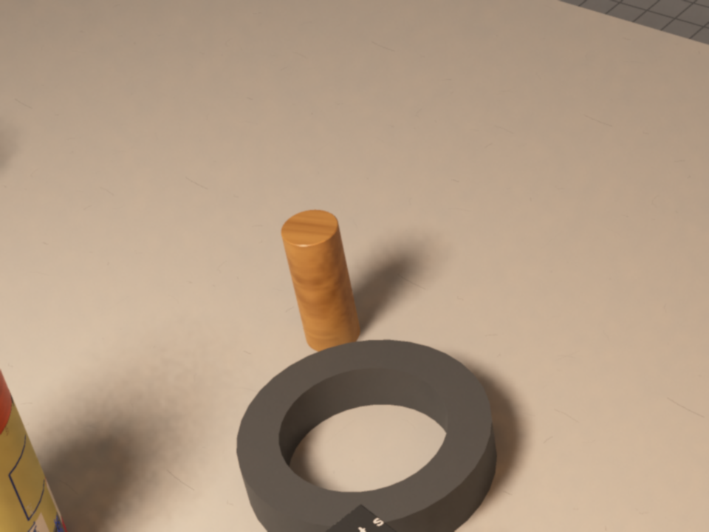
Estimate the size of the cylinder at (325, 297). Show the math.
True size: about 7.0 cm
Edges: (305, 210), (337, 345)
Size in the image = sqrt((337 - 305)^2 + (345 - 210)^2) = 139 px
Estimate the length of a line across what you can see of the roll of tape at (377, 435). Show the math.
True size: about 11.5 cm
Edges: (237, 435), (493, 435)
Size in the image = 493 - 237 = 256 px
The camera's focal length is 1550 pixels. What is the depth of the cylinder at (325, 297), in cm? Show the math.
Distance = focal length * true size / size in the image = 1550 * 7.0 / 139 = 78.1 cm
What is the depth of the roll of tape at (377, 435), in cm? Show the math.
Distance = focal length * true size / size in the image = 1550 * 11.5 / 256 = 69.6 cm
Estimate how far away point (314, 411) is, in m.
0.722
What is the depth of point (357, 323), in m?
0.766
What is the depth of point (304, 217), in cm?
73.7
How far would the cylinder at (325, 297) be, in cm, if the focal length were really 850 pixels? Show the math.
Distance = focal length * true size / size in the image = 850 * 7.0 / 139 = 42.8 cm
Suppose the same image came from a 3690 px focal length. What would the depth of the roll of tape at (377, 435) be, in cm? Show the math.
Distance = focal length * true size / size in the image = 3690 * 11.5 / 256 = 165.8 cm
